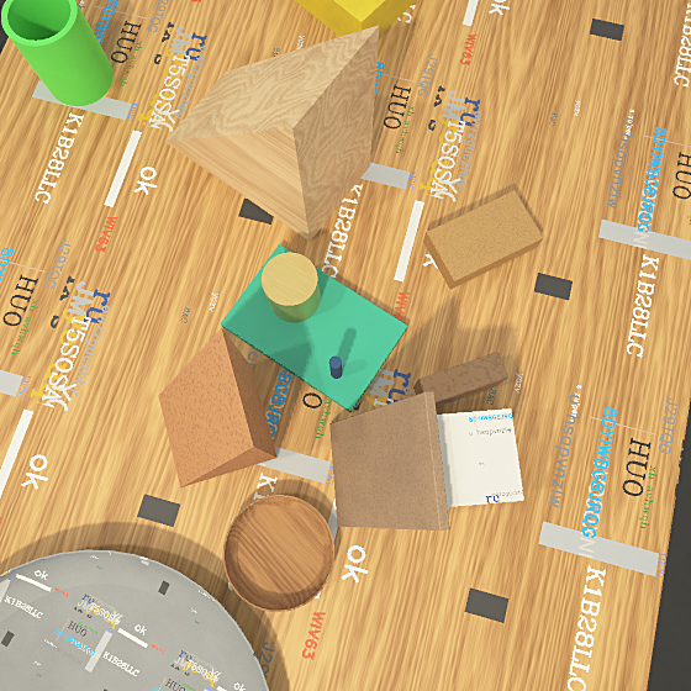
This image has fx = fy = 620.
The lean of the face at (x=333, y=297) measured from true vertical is 90°.
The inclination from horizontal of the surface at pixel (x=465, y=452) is 0°.
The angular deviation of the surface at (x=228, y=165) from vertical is 0°.
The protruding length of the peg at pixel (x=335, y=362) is 0.04 m.
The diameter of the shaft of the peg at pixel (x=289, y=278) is 0.03 m.
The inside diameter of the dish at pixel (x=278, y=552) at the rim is 0.07 m.
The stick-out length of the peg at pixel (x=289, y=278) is 0.04 m.
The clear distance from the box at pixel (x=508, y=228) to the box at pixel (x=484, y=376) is 0.06 m.
